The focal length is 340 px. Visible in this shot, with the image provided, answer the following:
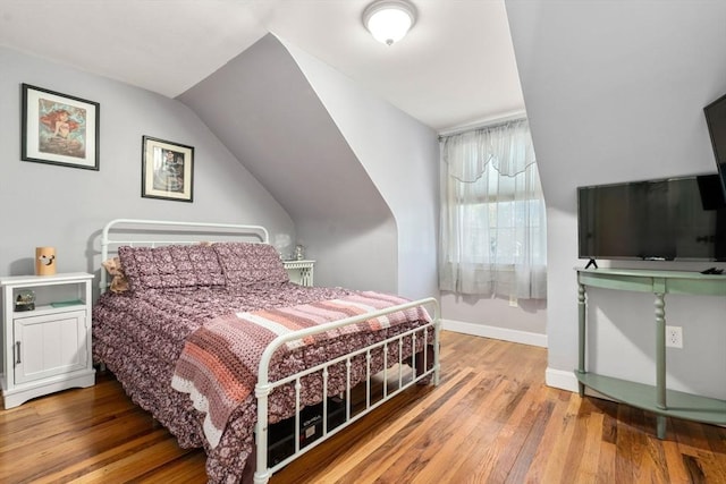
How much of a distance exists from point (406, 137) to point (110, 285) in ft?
9.75

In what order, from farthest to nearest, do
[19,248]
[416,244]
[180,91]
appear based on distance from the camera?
[416,244], [180,91], [19,248]

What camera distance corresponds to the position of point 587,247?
222 centimetres

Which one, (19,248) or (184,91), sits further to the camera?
(184,91)

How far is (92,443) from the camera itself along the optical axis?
5.67 ft

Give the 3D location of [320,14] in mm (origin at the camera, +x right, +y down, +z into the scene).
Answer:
(-253, -1357, 2049)

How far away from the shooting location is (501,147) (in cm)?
356

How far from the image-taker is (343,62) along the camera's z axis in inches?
103

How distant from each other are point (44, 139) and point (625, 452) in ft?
13.6

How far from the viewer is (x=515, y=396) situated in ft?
7.58

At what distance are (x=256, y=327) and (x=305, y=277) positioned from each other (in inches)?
99.1

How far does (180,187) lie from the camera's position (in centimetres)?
331

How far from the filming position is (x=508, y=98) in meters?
3.15

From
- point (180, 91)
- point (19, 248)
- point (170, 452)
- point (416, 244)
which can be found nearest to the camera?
point (170, 452)

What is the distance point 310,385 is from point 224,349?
423 millimetres

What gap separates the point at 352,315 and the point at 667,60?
200 centimetres

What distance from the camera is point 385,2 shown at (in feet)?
6.28

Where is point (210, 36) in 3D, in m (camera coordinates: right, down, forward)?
(-1.02, -1.37, 2.30)

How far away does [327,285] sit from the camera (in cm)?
406

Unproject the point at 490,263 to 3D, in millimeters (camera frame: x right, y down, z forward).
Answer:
(1379, 233, 3721)

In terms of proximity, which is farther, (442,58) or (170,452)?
(442,58)

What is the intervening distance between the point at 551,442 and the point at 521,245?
2100 mm

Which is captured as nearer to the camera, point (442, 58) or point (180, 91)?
point (442, 58)
